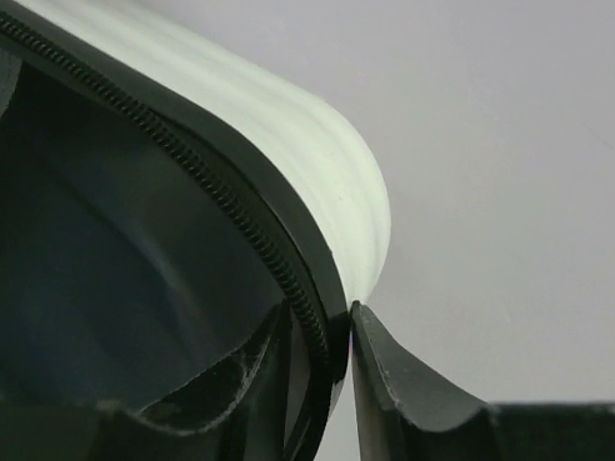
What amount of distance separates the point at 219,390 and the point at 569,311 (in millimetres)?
206

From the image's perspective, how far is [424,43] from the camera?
0.219 metres

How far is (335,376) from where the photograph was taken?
126 mm

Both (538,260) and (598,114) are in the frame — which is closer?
(598,114)

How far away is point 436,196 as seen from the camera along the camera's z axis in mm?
234

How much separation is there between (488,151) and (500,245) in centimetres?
4.6

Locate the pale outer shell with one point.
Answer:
(340, 170)

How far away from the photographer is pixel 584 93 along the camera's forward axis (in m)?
0.204

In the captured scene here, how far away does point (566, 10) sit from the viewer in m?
0.201

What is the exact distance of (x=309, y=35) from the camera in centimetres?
23.0

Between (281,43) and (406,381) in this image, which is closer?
(406,381)

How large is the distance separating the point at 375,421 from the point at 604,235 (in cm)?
18.3

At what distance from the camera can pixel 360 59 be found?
0.744ft

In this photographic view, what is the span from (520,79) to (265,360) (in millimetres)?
176

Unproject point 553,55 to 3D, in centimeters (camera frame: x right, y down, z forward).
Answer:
(10.4, -7.4, 20.5)

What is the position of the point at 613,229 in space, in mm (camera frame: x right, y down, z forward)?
(139, -1, 216)

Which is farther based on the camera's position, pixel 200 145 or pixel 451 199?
pixel 451 199

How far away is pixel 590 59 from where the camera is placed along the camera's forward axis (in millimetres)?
201
